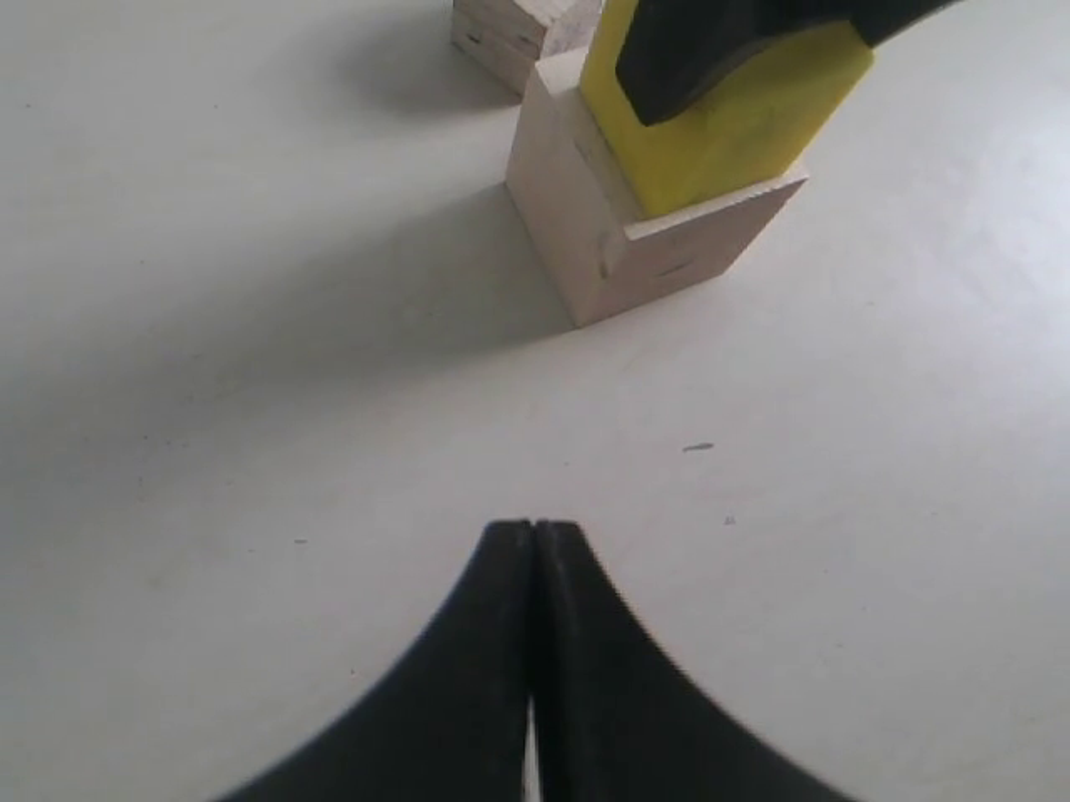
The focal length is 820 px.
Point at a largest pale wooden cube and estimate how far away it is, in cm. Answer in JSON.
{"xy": [614, 259], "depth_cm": 29.8}
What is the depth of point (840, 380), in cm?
36.9
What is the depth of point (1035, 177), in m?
0.43
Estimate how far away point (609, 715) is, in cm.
7.1
